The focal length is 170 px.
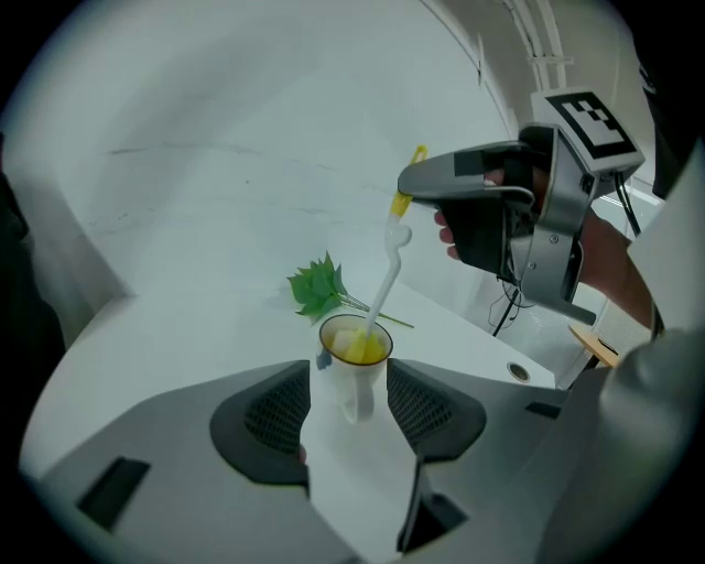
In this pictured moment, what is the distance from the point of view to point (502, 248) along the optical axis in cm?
10.7

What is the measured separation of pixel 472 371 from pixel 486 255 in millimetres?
297

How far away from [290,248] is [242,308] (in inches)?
7.14

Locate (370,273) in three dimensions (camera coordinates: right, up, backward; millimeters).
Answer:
(61, 25, -581)

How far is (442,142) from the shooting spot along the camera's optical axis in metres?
0.525

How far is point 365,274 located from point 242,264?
37.2 centimetres

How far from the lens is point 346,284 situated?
0.538m

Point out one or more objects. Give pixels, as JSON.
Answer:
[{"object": "cup", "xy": [342, 379]}]

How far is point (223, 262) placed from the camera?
0.319 meters

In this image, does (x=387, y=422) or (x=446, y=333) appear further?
(x=446, y=333)

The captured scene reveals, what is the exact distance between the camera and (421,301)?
0.553 m

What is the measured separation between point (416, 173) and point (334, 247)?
35.6 cm

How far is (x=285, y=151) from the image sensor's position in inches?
11.65

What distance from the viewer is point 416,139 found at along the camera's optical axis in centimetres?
45.7

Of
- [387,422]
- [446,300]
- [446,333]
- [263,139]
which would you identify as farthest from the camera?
[446,300]

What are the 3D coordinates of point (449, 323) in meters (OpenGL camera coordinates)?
(0.285, -0.126, -0.445)

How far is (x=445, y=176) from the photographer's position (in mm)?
104

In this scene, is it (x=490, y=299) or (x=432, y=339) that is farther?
(x=490, y=299)
